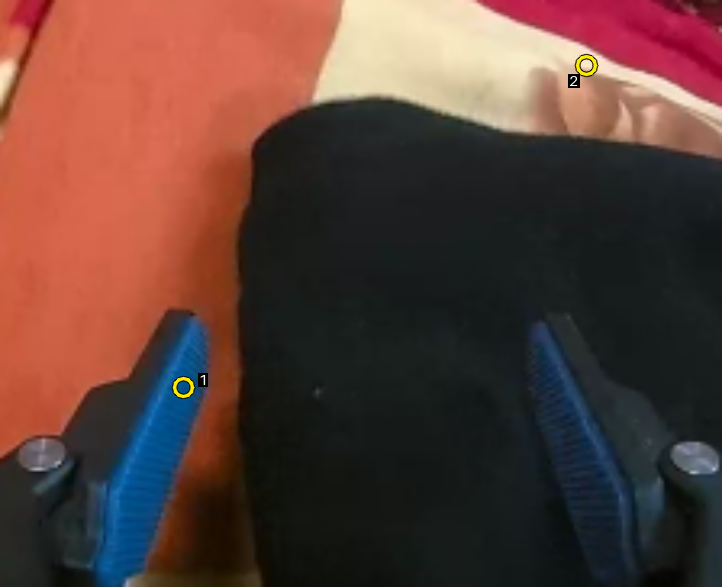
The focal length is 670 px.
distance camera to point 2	30 cm
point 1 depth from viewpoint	11 cm
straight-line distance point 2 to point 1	27 cm
